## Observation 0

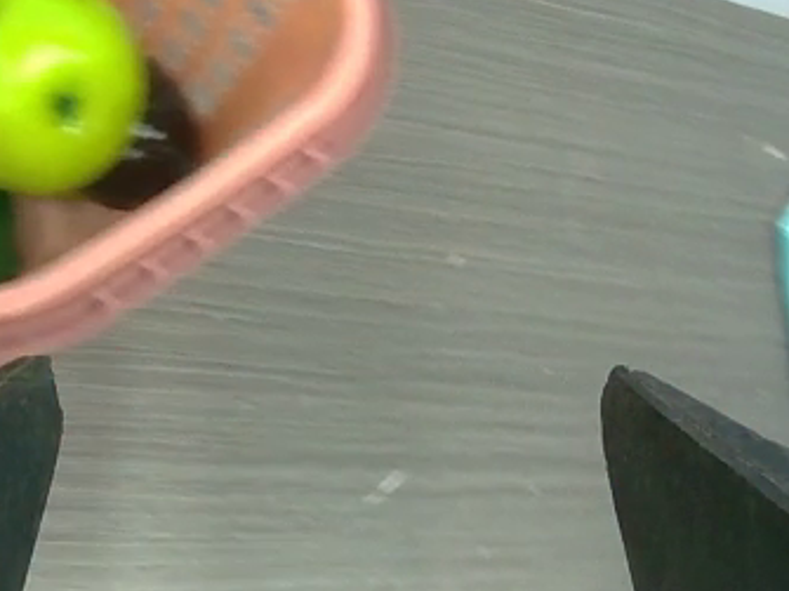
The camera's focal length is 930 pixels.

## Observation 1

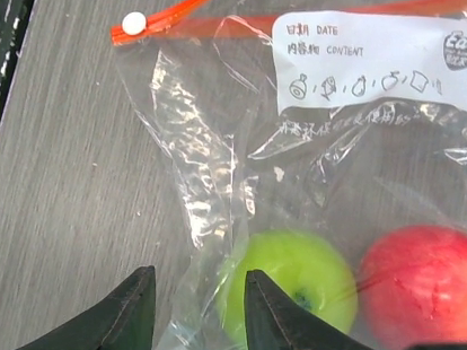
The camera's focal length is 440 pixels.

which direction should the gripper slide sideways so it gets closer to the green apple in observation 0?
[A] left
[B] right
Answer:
A
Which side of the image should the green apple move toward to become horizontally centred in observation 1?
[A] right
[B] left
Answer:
B
